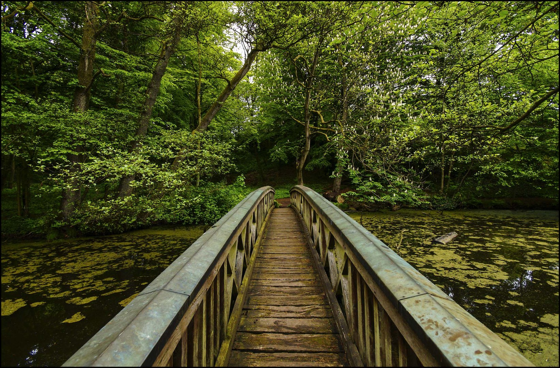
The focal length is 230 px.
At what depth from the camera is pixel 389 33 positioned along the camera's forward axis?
28.9 feet

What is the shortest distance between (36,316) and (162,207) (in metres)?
4.04

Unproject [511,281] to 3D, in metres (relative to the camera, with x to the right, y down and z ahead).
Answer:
(4.50, 1.89, 4.55)

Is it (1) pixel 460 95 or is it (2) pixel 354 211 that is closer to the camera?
(1) pixel 460 95

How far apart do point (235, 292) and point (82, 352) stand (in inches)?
77.4

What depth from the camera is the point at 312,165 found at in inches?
640

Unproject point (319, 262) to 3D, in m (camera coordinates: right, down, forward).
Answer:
(0.58, 1.14, 3.43)

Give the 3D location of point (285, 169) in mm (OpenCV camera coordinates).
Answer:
(583, -1416, 22938)

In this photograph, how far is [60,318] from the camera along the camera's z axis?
3.99 metres

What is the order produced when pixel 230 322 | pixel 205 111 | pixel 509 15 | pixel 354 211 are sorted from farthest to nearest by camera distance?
pixel 205 111 > pixel 354 211 > pixel 509 15 > pixel 230 322

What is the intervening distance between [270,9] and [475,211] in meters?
12.6

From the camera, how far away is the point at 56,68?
9.47 metres

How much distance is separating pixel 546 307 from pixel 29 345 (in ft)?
26.4

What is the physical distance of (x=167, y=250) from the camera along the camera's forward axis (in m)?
7.06

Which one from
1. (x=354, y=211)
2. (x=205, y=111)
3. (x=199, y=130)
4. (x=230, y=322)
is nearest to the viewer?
(x=230, y=322)

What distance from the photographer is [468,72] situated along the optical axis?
15.0ft

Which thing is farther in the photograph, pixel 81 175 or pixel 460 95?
pixel 81 175

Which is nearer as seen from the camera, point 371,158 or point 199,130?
point 371,158

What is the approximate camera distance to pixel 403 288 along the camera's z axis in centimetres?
108

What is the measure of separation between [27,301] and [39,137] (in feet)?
17.0

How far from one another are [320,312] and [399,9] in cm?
370

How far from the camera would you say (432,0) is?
2453 mm

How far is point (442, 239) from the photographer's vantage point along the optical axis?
673 cm
